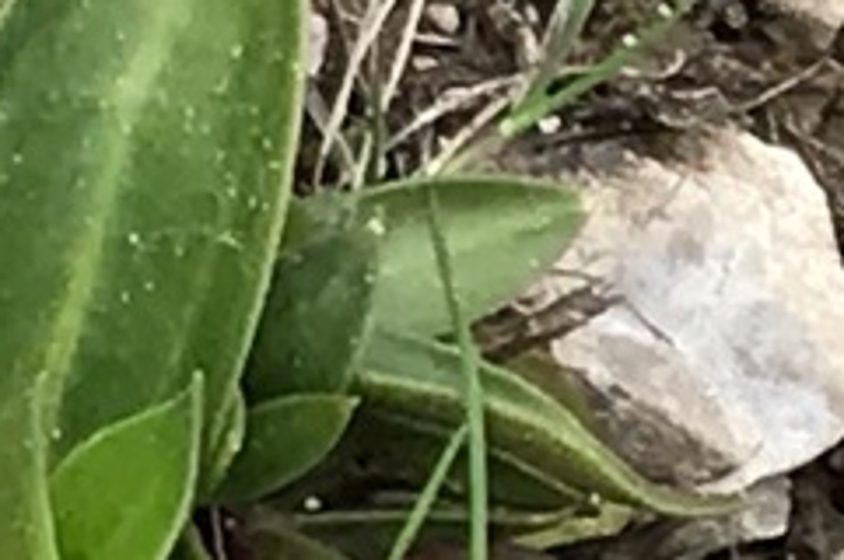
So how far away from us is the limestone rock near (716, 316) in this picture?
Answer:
The limestone rock near (716, 316) sits about 30.2 centimeters away.
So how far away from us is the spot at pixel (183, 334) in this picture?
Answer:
The spot at pixel (183, 334) sits about 27.4 centimeters away.
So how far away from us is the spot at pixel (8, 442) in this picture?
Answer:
The spot at pixel (8, 442) sits about 26.9 centimeters away.
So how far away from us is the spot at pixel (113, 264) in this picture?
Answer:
The spot at pixel (113, 264) sits about 27.4 centimeters away.
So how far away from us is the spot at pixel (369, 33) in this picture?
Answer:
The spot at pixel (369, 33) sits about 29.9 centimeters away.
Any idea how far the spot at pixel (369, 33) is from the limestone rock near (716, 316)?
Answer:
My estimate is 2.9 centimeters.
